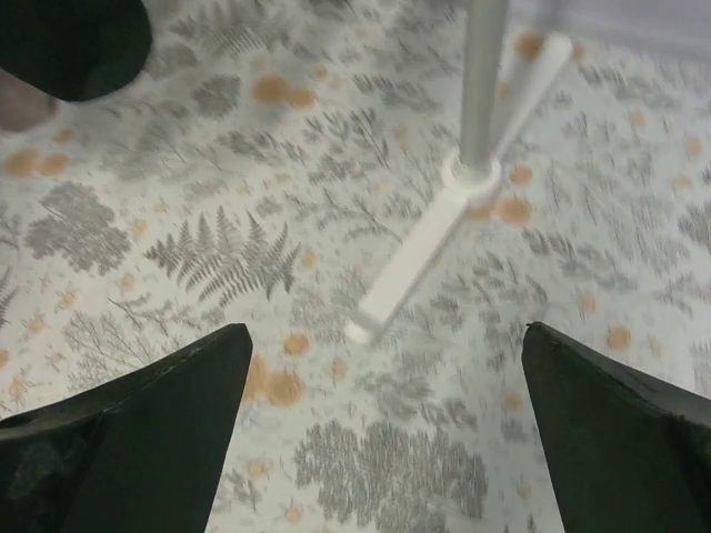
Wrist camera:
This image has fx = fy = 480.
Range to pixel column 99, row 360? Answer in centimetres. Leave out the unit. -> 45.3
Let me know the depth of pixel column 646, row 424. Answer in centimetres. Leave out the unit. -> 7.5
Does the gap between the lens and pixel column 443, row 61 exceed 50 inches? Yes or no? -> no
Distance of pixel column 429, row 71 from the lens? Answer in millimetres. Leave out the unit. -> 520
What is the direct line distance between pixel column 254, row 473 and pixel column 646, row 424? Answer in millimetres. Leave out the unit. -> 373
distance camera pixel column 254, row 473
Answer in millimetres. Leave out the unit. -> 394
